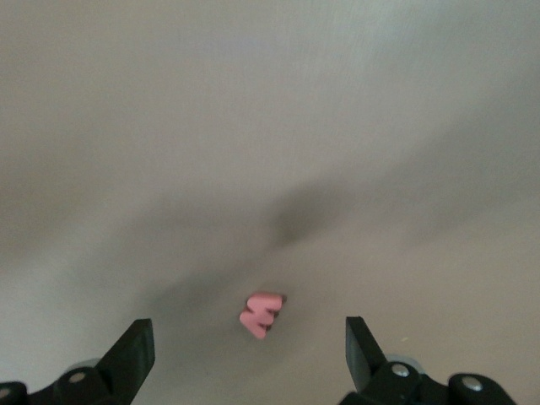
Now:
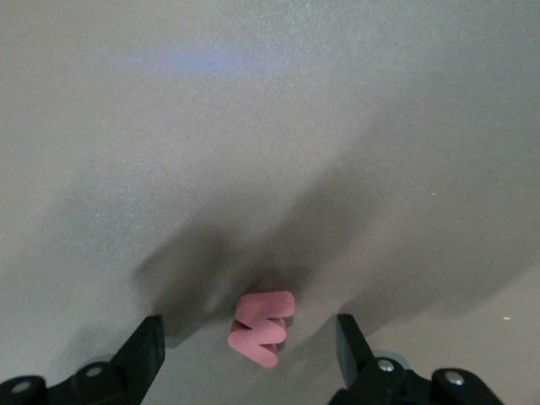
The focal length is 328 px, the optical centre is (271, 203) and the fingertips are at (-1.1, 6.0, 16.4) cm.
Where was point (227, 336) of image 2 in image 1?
[239, 315]
